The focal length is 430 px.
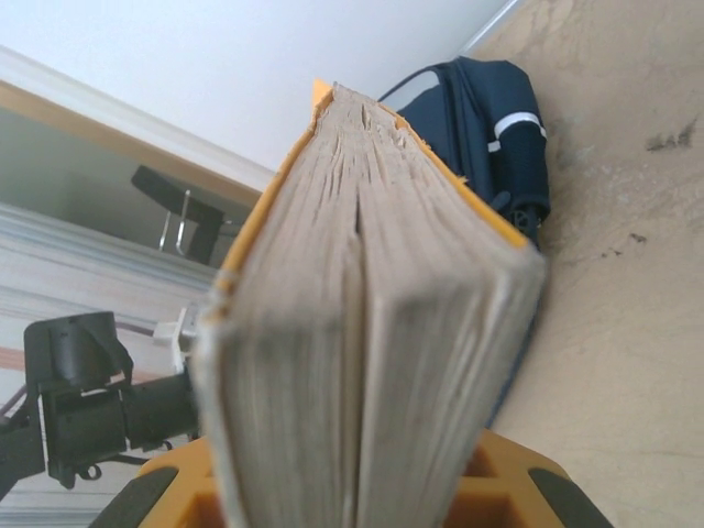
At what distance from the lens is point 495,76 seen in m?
0.404

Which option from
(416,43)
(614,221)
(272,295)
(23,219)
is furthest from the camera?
(23,219)

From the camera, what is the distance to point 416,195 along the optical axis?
0.223 feet

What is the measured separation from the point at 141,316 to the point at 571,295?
0.782 metres

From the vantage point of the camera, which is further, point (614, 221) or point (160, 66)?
point (160, 66)

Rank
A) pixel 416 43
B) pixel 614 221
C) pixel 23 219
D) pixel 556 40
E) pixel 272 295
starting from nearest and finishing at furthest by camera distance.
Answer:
1. pixel 272 295
2. pixel 614 221
3. pixel 556 40
4. pixel 416 43
5. pixel 23 219

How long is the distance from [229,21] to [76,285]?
55.0 cm

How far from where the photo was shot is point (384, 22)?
1.930 feet

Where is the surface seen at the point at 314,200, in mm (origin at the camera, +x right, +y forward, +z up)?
(-6, 68, 9)

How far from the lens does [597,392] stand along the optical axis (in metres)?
0.295

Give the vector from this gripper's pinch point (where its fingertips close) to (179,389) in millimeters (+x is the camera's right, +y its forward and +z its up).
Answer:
(-156, 300, -84)

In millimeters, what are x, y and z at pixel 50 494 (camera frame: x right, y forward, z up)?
(-452, 649, -352)

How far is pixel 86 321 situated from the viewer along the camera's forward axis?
37.7cm

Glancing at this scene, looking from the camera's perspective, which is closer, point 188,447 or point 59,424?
point 188,447

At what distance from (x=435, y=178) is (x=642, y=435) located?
0.932ft

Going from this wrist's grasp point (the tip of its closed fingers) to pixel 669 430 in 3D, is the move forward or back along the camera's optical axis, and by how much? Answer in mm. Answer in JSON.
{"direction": "forward", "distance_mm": 163}

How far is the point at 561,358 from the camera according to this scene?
1.059ft

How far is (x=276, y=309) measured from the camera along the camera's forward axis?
0.169 feet

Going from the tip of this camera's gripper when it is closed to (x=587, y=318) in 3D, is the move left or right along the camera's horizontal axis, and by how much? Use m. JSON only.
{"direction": "right", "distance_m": 0.174}

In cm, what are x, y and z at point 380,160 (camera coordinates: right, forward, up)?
(0.5, 7.6, 1.8)

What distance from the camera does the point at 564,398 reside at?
1.021ft

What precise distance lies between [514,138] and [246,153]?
1.766 ft

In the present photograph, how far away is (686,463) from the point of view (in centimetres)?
24.5

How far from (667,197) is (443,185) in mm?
308

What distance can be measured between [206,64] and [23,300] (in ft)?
1.673

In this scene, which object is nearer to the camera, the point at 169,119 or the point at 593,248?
the point at 593,248

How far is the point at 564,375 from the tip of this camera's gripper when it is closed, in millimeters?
278
